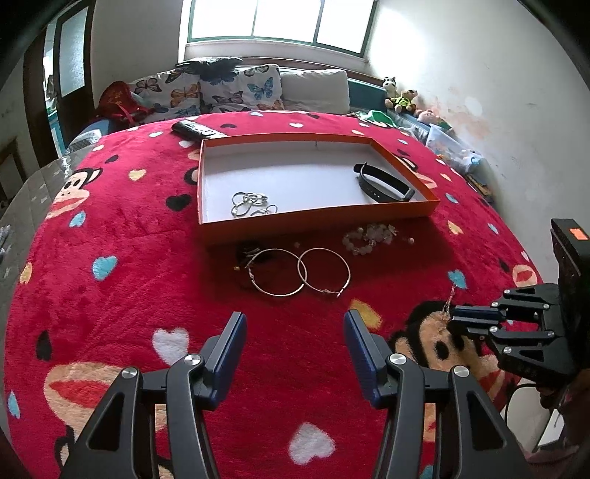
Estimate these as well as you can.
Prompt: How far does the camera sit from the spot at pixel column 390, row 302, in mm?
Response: 188 mm

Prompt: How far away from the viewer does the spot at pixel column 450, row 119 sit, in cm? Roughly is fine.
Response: 132 cm

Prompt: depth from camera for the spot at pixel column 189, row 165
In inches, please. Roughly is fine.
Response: 11 in

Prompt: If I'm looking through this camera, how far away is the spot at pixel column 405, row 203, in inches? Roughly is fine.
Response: 9 in

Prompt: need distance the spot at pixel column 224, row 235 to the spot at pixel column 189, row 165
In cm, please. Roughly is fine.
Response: 17 cm

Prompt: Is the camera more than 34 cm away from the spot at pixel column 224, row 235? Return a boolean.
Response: False

